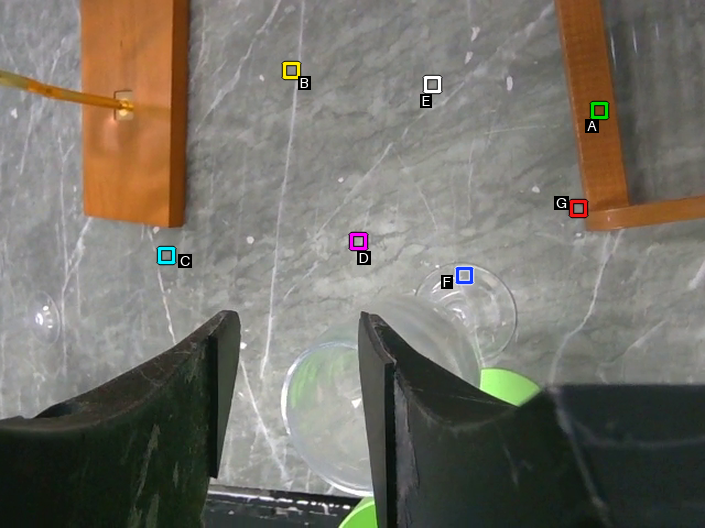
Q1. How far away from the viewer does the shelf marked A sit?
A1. That's 0.262 meters.

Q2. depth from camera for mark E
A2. 0.319 meters, roughly.

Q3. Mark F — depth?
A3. Mark F sits about 0.327 meters away.

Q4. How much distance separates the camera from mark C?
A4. I'd estimate 0.442 meters.

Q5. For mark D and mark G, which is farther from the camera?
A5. That would be mark D.

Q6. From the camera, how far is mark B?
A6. Roughly 0.362 meters.

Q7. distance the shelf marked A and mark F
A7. roughly 0.124 meters

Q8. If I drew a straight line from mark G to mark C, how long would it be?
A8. Somewhere around 0.345 meters.

